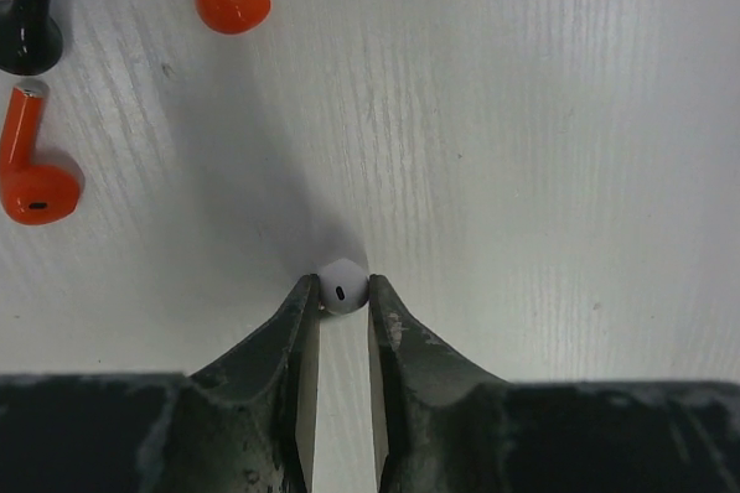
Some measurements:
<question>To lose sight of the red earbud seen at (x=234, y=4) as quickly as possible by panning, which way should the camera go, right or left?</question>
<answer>right</answer>
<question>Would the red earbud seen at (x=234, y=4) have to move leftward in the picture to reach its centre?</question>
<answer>no</answer>
